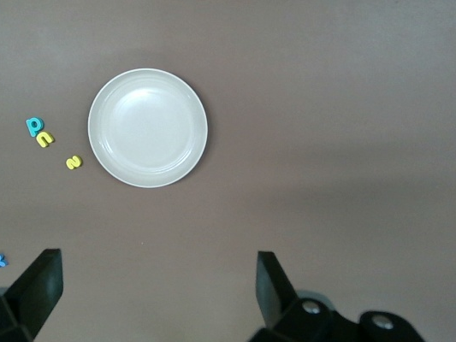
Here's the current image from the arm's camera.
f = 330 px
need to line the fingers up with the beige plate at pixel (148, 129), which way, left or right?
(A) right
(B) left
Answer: (B)
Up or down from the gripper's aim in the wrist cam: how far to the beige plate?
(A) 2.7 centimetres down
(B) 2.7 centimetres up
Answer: (B)
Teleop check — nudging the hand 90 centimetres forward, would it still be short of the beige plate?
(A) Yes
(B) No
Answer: (B)
